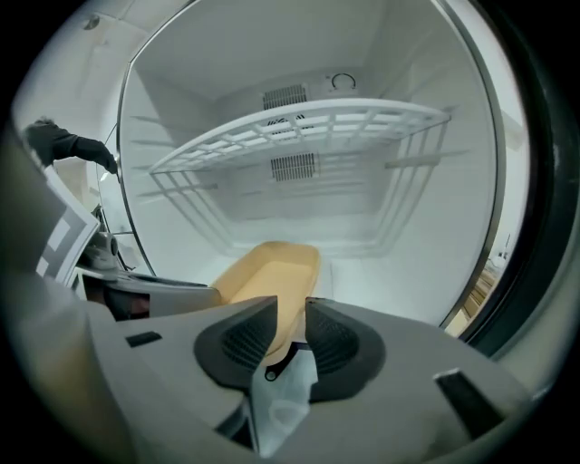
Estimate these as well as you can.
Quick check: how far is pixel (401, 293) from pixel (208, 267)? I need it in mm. Roughly 348 millimetres.
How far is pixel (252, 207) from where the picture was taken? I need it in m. Roughly 0.307 metres.
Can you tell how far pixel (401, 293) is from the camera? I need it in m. Roughly 0.157 metres.
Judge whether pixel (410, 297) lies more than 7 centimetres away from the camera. Yep.
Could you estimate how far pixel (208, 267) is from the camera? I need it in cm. Roughly 25.6 centimetres.
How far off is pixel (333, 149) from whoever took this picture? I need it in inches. Roughly 9.0 inches.
